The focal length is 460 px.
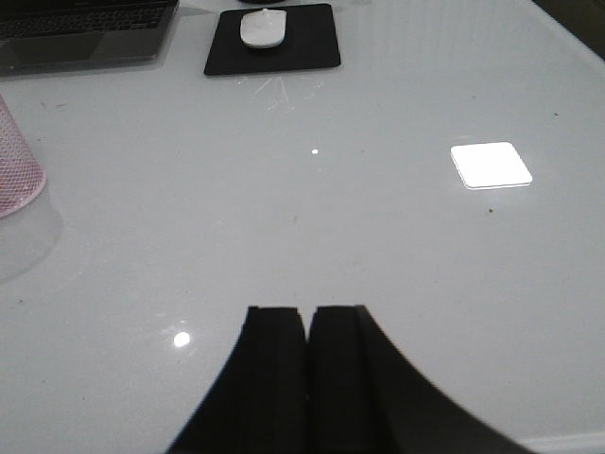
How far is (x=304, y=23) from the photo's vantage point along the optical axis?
25.56 inches

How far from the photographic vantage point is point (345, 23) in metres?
0.644

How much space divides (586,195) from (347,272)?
203 millimetres

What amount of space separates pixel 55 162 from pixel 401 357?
441 mm

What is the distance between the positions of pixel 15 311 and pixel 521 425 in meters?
0.319

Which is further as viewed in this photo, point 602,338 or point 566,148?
point 566,148

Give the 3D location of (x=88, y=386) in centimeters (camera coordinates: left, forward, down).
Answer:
(12.4, 27.5, 9.9)

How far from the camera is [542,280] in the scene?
1.016 feet

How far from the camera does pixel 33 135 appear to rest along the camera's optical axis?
0.481 metres

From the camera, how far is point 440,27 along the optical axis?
61.2 cm

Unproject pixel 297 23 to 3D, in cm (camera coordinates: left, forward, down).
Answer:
(0.3, 65.1, -26.8)

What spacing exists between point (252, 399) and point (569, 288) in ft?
0.946

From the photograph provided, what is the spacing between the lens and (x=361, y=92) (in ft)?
1.657

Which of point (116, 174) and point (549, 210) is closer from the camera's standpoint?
point (549, 210)

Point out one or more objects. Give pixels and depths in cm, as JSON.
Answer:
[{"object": "holder", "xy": [17, 165], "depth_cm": 38.5}]

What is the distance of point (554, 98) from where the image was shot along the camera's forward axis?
470 millimetres

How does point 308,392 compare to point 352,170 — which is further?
point 352,170

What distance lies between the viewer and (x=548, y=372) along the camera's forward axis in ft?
0.865
